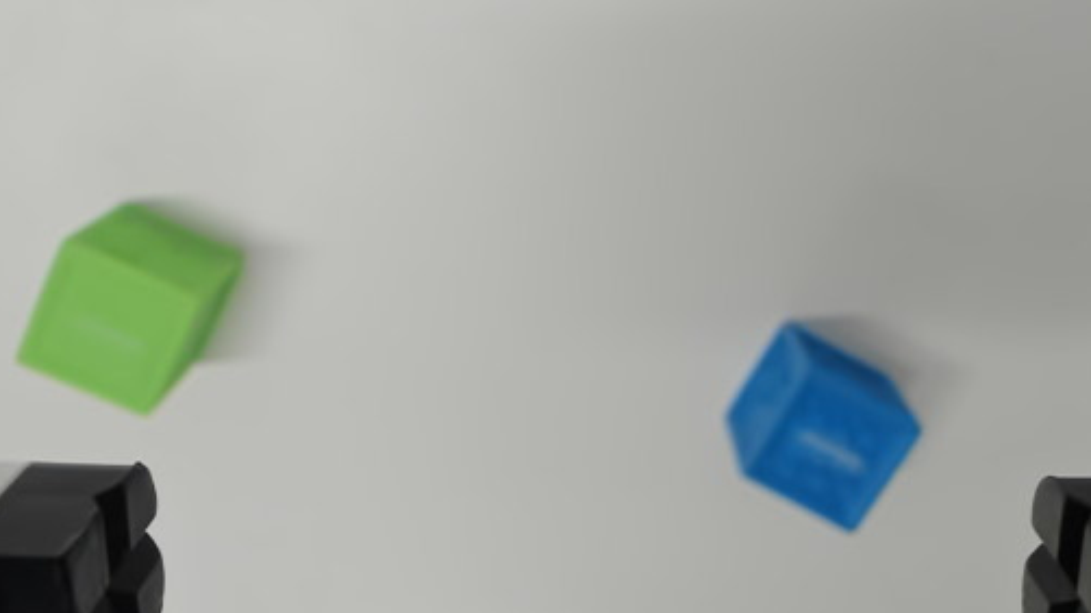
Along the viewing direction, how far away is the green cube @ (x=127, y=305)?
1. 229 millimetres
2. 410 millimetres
2.

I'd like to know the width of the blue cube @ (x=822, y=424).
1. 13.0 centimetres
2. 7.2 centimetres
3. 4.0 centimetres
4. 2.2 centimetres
2.

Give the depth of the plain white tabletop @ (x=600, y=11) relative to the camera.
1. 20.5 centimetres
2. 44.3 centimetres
2.

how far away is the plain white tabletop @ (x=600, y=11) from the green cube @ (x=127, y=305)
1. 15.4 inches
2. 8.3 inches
2.

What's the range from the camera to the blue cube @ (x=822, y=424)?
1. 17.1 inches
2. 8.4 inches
1.

